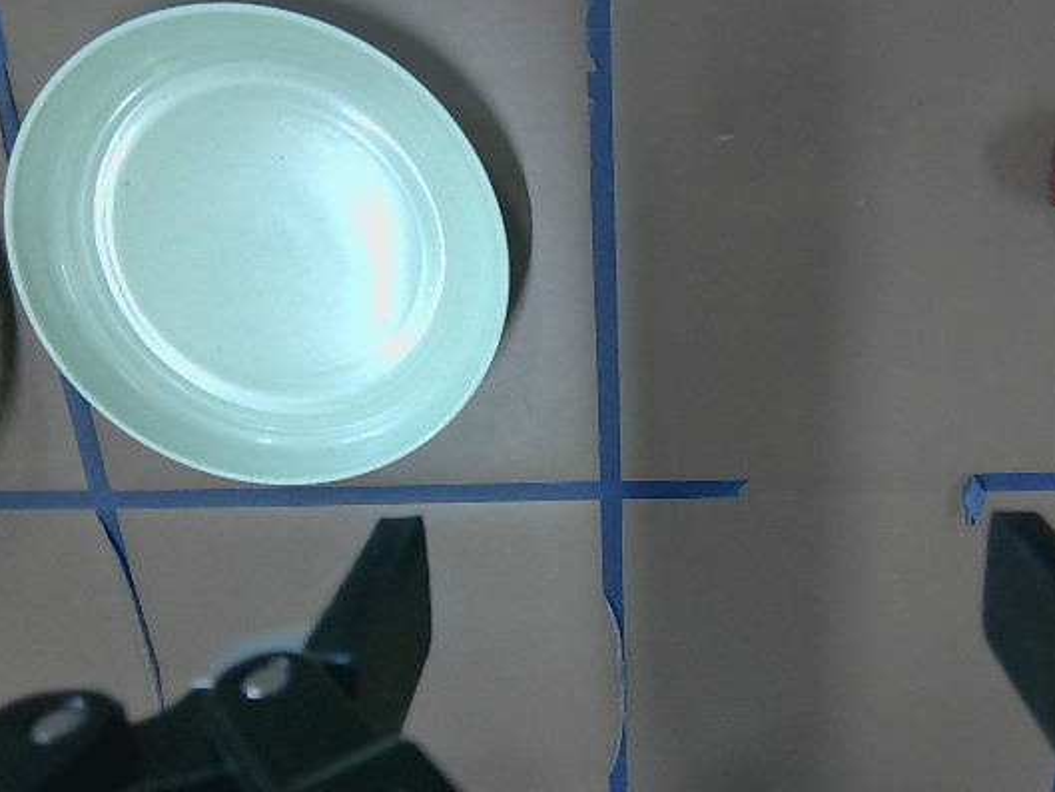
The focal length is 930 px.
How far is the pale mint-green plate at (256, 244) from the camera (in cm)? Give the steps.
Physical size ~ 19.6 cm
Edge pixels: (51, 80), (459, 406)
Apparent size = sqrt((459 - 51)**2 + (406 - 80)**2) = 522 px
Distance = focal length * physical size / apparent size = 930 * 19.6 / 522 = 34.9 cm
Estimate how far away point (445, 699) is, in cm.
47.9
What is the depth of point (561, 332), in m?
0.41
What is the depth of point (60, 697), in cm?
9.4
